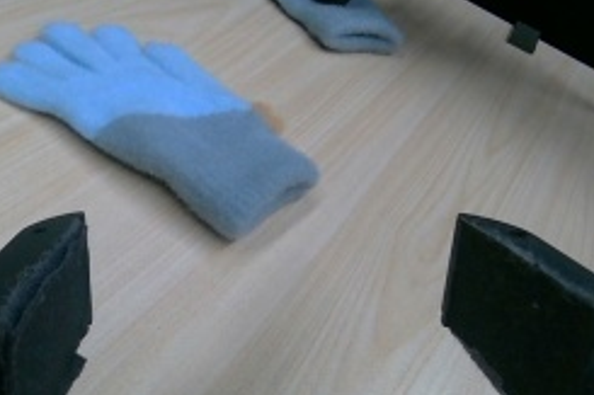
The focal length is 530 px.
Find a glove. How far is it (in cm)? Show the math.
Position in the image: (127, 90)
Endpoints: (35, 39), (295, 200)
Size in pixels = sqrt((295 - 35)^2 + (200 - 39)^2) = 306 px
True size ≈ 13.2 cm
Distance = focal length * true size / size in pixels = 530 * 13.2 / 306 = 22.9 cm
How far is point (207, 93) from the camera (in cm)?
22.9
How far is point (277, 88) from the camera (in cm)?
26.4
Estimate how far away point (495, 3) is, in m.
0.46
